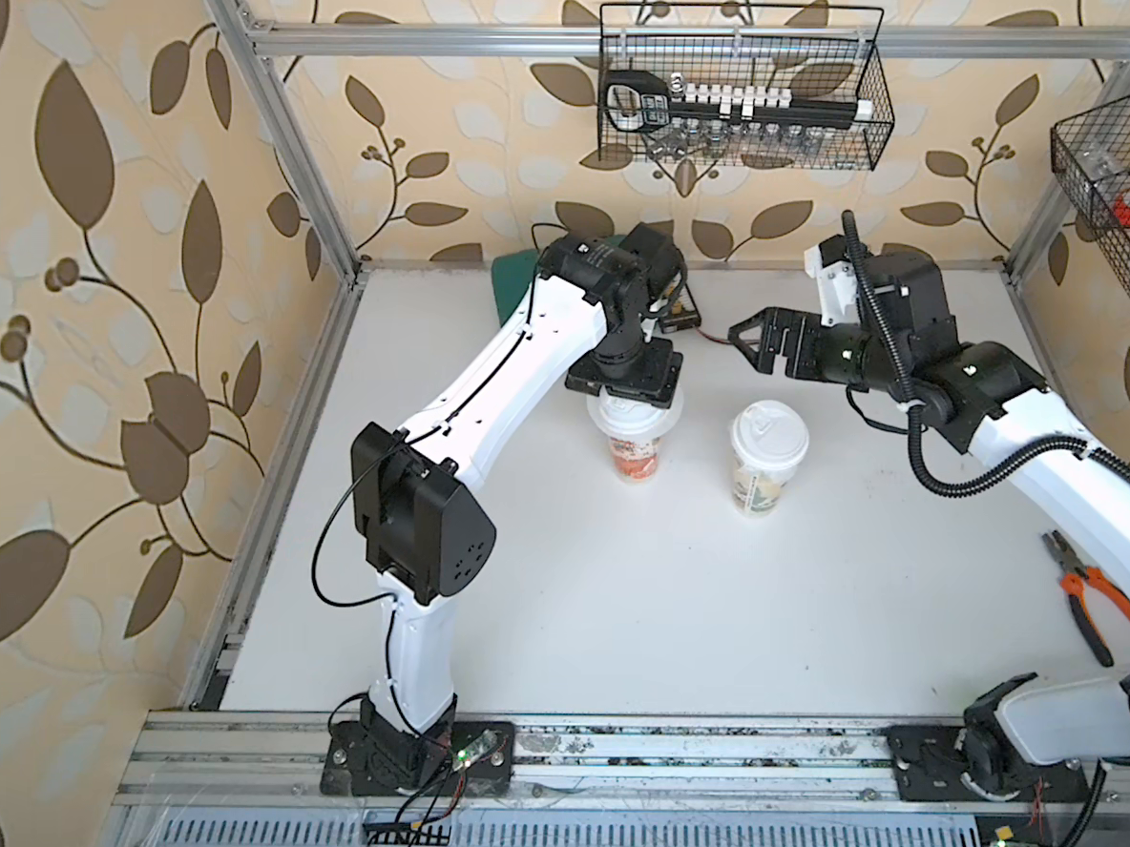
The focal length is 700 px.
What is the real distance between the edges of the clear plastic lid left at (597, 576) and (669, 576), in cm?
9.0
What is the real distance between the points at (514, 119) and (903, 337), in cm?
70.1
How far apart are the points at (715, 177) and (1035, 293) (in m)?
0.628
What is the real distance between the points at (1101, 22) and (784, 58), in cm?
42.5
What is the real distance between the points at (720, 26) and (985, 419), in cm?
64.8
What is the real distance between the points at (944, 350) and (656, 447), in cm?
40.4
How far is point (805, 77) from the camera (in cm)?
97.3
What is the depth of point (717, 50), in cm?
93.8
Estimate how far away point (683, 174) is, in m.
1.129
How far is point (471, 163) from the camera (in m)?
1.115
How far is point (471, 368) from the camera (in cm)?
53.8
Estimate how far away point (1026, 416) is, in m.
0.519
